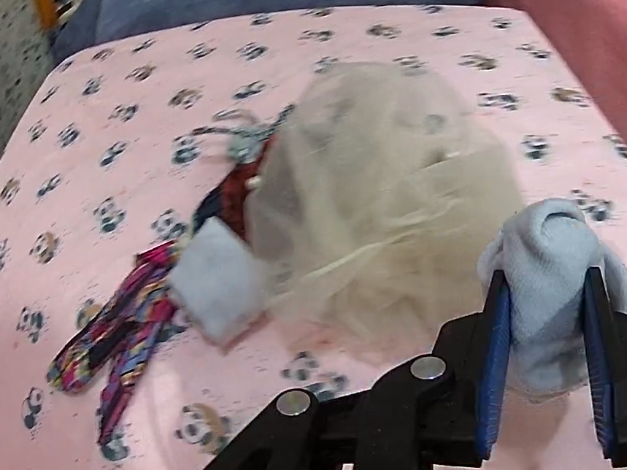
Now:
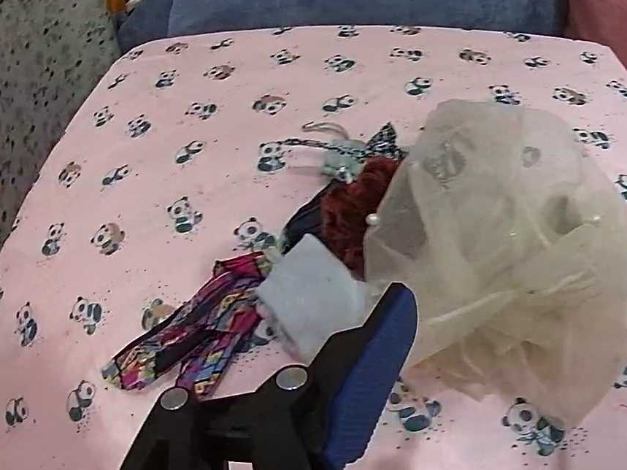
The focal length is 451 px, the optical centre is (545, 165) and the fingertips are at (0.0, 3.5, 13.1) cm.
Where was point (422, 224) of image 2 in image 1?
[299, 186]
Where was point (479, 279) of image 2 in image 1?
[353, 234]
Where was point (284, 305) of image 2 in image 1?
[192, 289]
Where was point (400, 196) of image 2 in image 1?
[278, 165]
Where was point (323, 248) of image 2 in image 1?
[225, 229]
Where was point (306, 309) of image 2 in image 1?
[212, 290]
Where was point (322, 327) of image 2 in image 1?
[227, 306]
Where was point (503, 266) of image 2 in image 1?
[374, 220]
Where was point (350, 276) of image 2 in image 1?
[249, 253]
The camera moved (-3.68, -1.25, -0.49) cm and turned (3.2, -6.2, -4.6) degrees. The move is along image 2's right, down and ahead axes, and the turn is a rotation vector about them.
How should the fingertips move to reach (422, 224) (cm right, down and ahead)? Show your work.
Match in image 1: (299, 186)
Lens distortion: too large to triangulate
Estimated depth: about 20.9 cm
Right of the camera: about -5.9 cm
Down from the camera: about 2.8 cm
Offset = (right, down, depth) - fingertips = (-5.9, 2.8, 20.9) - (0.0, 3.5, 13.1) = (-5.9, -0.7, 7.8) cm
Between the fingers? no
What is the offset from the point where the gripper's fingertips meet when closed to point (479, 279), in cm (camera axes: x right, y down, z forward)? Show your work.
Match in image 1: (353, 234)
Lens distortion: too large to triangulate
Estimated depth: about 20.8 cm
Right of the camera: about -3.1 cm
Down from the camera: about 5.4 cm
Offset = (right, down, depth) - fingertips = (-3.1, 5.4, 20.8) - (0.0, 3.5, 13.1) = (-3.1, 1.9, 7.7) cm
Between the fingers? no
